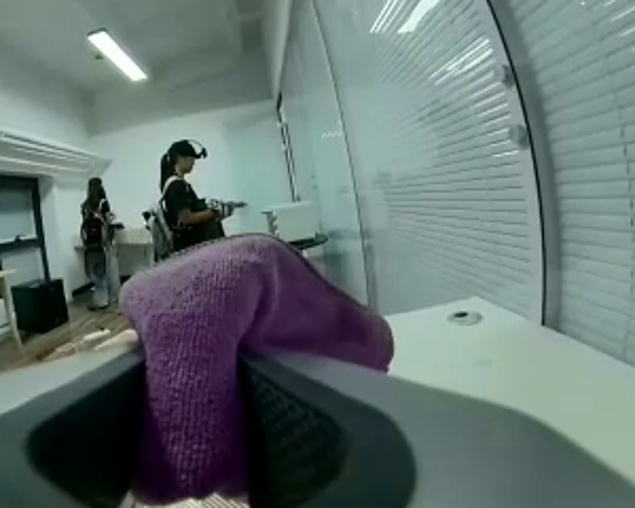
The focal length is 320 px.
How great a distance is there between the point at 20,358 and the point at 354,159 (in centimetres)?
285.2

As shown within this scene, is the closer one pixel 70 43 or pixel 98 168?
pixel 70 43

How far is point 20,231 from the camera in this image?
9.288 feet

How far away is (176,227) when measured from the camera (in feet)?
6.411

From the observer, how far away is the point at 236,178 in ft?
14.305

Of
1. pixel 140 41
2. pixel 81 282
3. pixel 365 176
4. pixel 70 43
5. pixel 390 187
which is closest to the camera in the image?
pixel 390 187

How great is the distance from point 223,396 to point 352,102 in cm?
148.5

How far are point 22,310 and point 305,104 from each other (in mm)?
3381

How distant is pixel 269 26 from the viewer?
2973mm

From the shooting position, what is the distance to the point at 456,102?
28.10 inches

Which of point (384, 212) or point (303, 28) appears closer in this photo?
point (384, 212)

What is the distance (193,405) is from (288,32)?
283.4 centimetres

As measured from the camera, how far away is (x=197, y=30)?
10.922ft

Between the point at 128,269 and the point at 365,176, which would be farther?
the point at 128,269

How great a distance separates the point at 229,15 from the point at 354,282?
3.282 meters

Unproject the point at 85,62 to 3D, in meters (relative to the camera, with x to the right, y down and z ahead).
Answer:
(-2.909, -2.508, 2.914)

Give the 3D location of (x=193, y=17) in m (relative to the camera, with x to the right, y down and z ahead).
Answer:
(-1.322, -2.888, 3.028)

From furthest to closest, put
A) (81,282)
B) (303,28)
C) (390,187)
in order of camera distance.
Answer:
1. (81,282)
2. (303,28)
3. (390,187)

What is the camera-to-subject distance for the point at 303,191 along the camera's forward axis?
3.414 m

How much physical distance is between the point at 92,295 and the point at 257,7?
14.900 ft

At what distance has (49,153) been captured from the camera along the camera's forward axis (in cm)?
267.9

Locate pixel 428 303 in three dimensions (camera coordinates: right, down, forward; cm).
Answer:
(35.1, 15.9, 107.9)

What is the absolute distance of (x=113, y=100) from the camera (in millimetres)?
3835
